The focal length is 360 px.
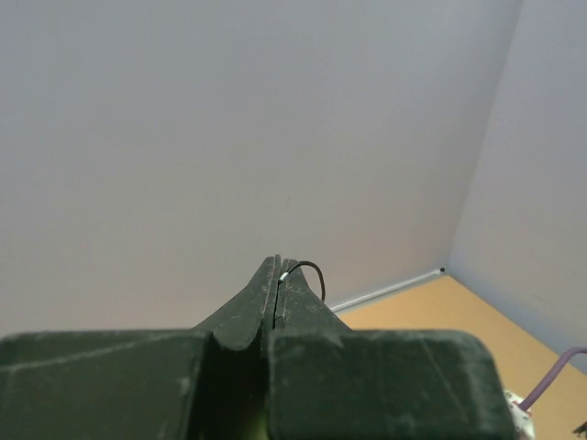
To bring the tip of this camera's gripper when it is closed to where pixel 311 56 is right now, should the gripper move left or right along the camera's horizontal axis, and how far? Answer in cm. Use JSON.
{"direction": "right", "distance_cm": 3.0}

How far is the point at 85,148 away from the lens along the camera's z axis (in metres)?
0.492

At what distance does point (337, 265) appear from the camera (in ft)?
2.822

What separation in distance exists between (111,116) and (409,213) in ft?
2.225

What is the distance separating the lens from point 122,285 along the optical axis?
0.624m

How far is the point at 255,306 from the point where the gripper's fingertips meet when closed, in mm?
58

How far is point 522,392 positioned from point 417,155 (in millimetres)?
537

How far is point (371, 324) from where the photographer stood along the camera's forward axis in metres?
0.873

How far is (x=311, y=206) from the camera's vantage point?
0.734 meters

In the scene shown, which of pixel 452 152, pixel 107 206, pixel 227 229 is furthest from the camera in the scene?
pixel 452 152

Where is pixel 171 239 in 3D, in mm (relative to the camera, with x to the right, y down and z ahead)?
(-218, 25, 624)

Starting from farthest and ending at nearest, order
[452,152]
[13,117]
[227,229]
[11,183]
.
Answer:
1. [452,152]
2. [227,229]
3. [11,183]
4. [13,117]

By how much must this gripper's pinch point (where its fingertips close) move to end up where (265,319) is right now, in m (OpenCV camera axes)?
(-0.001, 0.006, -0.065)

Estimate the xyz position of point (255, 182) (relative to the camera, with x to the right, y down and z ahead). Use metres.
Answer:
(-0.073, -0.076, 0.646)

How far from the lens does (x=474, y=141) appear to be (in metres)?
0.870

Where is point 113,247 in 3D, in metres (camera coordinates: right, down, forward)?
(-0.299, 0.037, 0.582)

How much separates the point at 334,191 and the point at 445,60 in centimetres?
33.8

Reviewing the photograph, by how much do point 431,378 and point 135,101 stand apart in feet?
1.799

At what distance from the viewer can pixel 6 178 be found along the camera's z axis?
0.465m

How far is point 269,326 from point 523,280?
982mm

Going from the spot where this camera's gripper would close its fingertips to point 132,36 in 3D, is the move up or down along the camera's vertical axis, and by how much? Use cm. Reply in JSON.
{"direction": "up", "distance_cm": 25.8}

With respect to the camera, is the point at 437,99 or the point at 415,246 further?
the point at 415,246

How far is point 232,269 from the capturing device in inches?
28.36

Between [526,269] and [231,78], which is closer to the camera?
[231,78]

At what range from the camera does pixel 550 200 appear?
782 millimetres

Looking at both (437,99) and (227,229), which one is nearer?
(227,229)

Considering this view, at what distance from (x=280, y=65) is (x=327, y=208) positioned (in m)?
0.306
